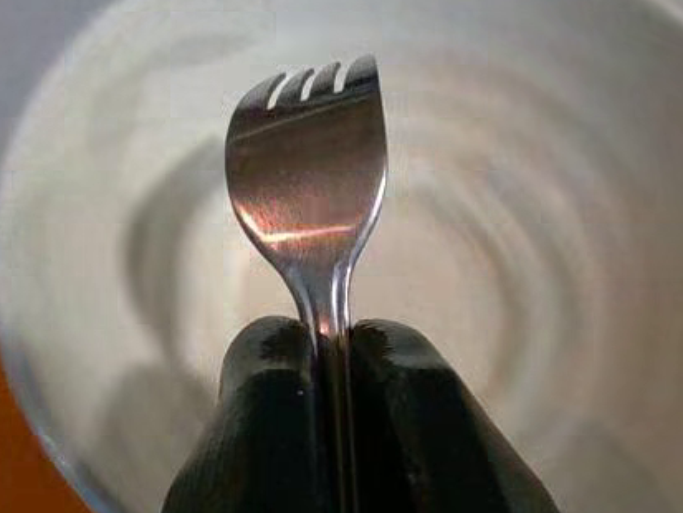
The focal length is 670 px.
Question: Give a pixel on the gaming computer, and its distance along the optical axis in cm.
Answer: Not in view

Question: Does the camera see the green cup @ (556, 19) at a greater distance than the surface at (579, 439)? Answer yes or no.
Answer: Not visible

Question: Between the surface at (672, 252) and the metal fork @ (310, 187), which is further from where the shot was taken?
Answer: surface at (672, 252)

